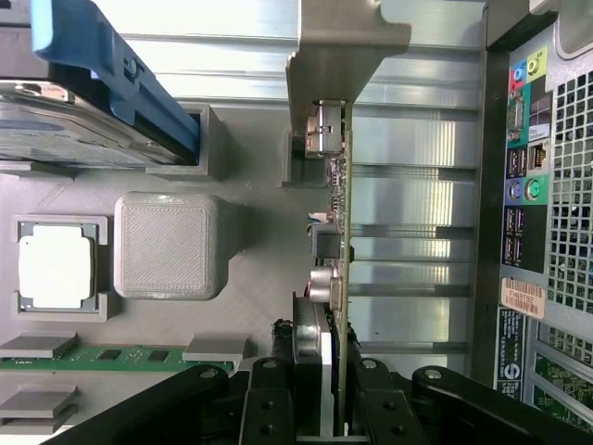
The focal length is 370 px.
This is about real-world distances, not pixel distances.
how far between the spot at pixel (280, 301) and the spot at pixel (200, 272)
~14.7 cm
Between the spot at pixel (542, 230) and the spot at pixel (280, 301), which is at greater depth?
the spot at pixel (280, 301)
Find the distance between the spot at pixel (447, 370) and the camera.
~10.7 cm
